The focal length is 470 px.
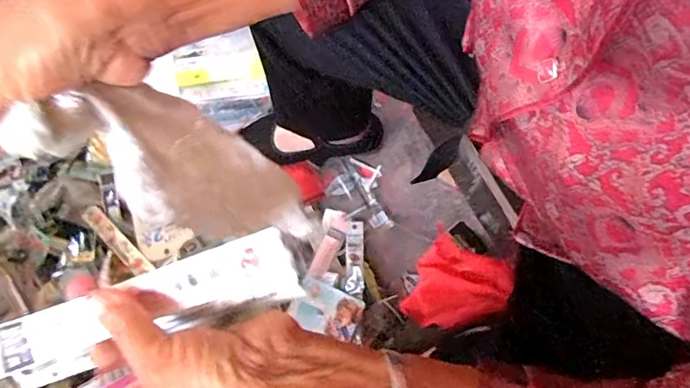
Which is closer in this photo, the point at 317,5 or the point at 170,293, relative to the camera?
the point at 170,293

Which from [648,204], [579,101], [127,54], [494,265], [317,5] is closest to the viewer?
[648,204]

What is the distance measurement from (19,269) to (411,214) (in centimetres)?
55.7

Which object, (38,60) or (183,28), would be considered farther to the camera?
(183,28)

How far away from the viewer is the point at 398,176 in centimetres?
74.0

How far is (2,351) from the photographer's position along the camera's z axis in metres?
0.25

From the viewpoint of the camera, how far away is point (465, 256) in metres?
0.67

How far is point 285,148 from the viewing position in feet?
2.33

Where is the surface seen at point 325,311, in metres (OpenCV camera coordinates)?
(-0.025, 0.162, 0.664)

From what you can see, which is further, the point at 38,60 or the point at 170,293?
the point at 170,293

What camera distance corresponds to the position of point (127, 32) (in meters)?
0.23

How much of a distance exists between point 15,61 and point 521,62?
0.771ft

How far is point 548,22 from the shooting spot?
0.22m

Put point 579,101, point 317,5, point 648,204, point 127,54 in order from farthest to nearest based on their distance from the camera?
point 317,5, point 127,54, point 579,101, point 648,204

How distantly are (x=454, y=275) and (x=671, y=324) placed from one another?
421 millimetres

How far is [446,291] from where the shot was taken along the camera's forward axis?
2.129ft

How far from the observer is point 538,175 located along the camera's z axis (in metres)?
0.25

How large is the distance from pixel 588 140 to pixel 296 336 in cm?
17.0

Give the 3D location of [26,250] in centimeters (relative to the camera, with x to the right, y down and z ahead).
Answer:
(-44.5, 7.9, 69.0)

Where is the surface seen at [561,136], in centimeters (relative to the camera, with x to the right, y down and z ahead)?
(10.6, -2.8, 22.5)

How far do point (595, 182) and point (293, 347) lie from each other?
0.16 metres

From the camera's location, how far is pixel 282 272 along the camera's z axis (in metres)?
0.25

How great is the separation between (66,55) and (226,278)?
13.1cm
